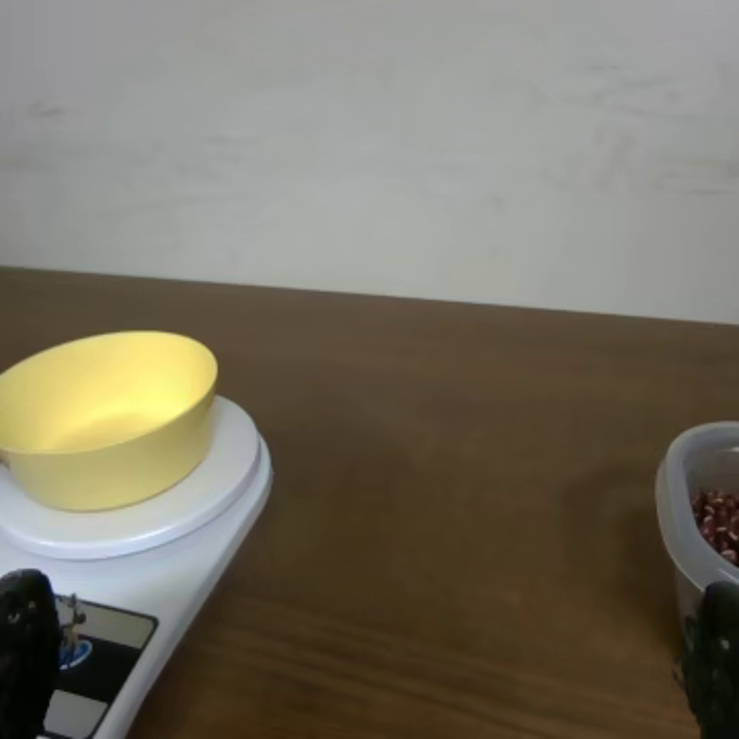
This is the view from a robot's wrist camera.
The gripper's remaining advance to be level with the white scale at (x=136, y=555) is 7.1in.
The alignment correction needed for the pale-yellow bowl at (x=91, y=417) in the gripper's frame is 6.7in to the left and 4.6in down.
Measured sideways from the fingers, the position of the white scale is 4.7in to the left.
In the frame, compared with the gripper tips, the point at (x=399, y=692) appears lower.
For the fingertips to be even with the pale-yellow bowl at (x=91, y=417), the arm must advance 10.6in.
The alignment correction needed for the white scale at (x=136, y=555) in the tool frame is 4.7in to the left and 5.6in down.
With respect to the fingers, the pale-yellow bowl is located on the left.
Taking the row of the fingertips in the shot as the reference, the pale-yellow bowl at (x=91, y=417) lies above it.
